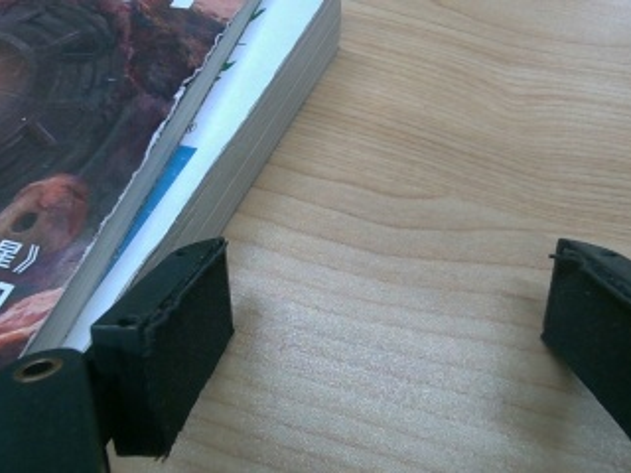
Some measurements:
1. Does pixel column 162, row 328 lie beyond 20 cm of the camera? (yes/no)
No
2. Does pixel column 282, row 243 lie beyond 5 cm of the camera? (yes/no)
Yes
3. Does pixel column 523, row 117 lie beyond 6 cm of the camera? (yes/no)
Yes
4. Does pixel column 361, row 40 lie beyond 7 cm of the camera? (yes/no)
Yes
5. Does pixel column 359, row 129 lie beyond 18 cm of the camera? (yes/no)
No
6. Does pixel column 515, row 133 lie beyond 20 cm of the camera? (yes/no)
No
